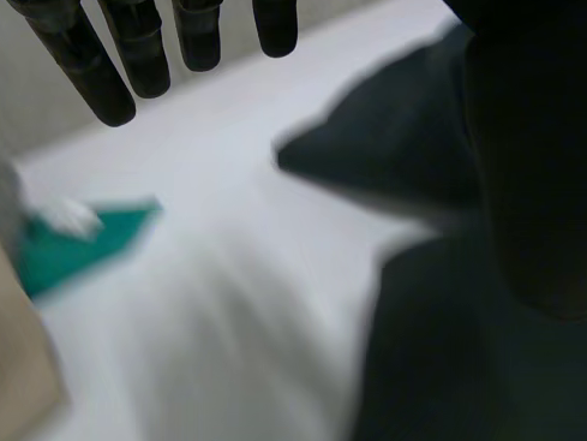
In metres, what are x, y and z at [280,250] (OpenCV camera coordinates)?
(-0.008, 0.019, 0.291)

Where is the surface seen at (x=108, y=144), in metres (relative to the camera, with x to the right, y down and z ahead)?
(-0.216, -0.088, 0.550)

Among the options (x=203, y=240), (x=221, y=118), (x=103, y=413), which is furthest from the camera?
(x=221, y=118)

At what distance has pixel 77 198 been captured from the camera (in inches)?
17.39

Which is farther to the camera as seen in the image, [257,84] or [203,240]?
[257,84]

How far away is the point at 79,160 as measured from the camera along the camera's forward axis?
530 mm

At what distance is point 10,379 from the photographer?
9.85 inches

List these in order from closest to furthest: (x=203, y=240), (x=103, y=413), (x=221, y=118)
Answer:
(x=103, y=413)
(x=203, y=240)
(x=221, y=118)

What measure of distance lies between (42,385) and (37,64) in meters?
0.46

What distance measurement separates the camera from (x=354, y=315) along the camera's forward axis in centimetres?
23.6

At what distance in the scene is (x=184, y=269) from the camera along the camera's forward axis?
301mm

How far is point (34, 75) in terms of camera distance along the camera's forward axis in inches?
22.42

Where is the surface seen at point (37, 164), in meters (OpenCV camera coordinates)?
(-0.309, -0.068, 0.566)

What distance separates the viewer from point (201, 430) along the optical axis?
206 mm

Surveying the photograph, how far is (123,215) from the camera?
1.253ft

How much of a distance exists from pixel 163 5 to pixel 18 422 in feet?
1.77

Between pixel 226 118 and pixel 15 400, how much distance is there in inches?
13.70

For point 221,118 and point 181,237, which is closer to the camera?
point 181,237

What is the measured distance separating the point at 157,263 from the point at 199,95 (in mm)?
350

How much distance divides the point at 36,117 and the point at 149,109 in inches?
5.42

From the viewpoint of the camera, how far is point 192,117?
1.781 feet

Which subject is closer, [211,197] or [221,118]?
[211,197]

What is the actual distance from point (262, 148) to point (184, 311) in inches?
7.61
